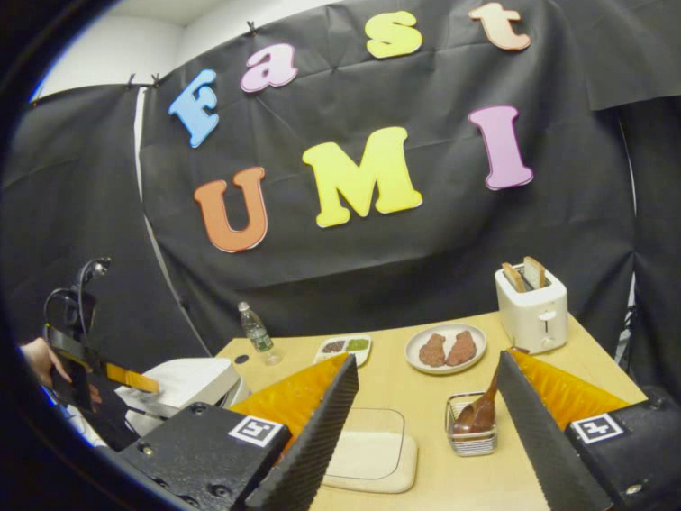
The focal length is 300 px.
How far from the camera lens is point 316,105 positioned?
0.88 m

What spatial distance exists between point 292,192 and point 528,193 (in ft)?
2.56

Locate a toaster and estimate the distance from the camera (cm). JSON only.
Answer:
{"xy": [532, 308], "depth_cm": 46.5}

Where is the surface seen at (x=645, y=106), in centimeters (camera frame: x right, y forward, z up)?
(86.6, 37.2, 52.8)

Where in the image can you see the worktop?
(426, 500)

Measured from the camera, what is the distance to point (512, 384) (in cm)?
10.3

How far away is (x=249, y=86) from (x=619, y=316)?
1770 mm

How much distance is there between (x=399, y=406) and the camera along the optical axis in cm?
52.2

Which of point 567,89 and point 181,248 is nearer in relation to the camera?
point 567,89

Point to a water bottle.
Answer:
(257, 333)

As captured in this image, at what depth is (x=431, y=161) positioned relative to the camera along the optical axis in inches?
32.86

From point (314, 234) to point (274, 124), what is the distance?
0.47 meters

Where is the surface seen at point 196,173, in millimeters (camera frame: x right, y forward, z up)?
(-572, 967, 330)

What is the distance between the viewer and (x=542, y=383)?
0.09m

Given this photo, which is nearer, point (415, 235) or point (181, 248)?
point (415, 235)

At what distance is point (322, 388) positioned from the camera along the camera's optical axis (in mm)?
113

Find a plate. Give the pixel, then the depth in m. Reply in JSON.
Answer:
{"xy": [447, 348], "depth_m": 0.653}

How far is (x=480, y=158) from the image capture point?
775mm

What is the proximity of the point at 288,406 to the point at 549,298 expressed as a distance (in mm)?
549

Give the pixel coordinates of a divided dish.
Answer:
(342, 348)

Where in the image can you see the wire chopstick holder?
[470,438]

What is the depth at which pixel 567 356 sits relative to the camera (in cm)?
43.8

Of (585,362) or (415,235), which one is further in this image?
(415,235)
